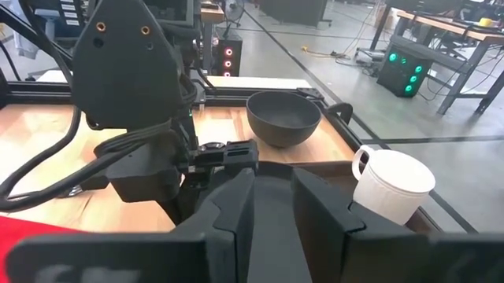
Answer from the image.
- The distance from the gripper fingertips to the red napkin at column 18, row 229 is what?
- My estimate: 355 millimeters.
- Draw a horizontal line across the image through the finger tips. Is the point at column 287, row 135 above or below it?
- The point at column 287, row 135 appears above the finger tips in the image.
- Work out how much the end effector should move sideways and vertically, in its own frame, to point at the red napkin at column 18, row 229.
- Go 287 millimeters left and 149 millimeters down.
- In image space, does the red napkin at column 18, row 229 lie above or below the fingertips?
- The red napkin at column 18, row 229 appears below the fingertips in the picture.
